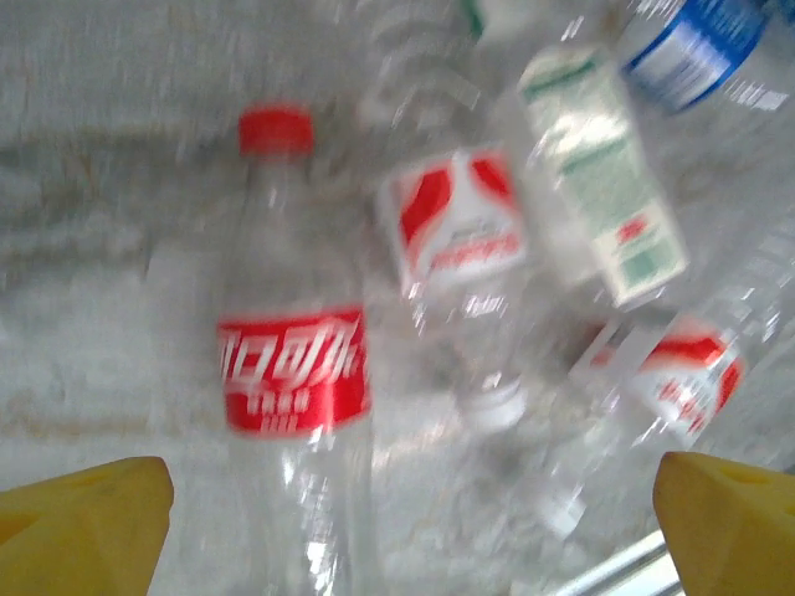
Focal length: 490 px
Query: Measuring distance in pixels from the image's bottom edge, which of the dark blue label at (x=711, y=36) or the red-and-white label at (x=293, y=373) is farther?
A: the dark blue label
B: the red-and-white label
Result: A
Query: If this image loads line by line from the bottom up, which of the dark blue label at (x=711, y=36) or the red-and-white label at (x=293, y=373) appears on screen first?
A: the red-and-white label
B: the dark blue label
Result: A
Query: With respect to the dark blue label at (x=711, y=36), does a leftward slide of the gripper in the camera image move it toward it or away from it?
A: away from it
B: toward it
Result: A
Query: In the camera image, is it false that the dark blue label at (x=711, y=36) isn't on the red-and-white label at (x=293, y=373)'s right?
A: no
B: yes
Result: B
